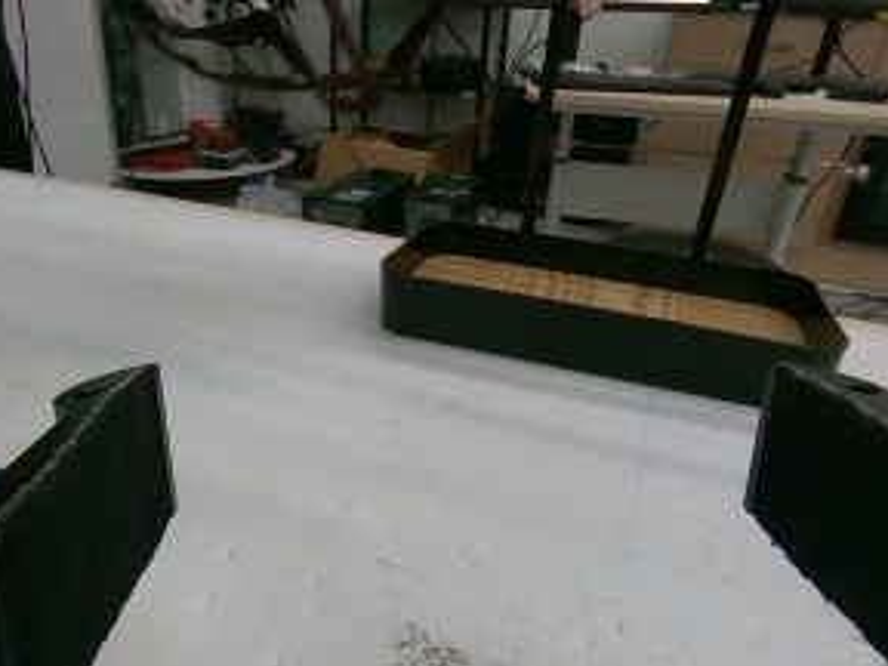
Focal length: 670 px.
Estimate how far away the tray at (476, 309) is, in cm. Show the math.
True span ~ 19.9 cm
Edge pixels: (387, 259), (843, 350)
Span in pixels = sqrt((843 - 387)**2 + (350 - 259)**2) = 465 px
Distance = focal length * true span / span in pixels = 670 * 19.9 / 465 = 28.7 cm
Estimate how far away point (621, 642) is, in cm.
16.9
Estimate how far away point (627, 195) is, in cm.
175.7
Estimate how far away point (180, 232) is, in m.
0.447
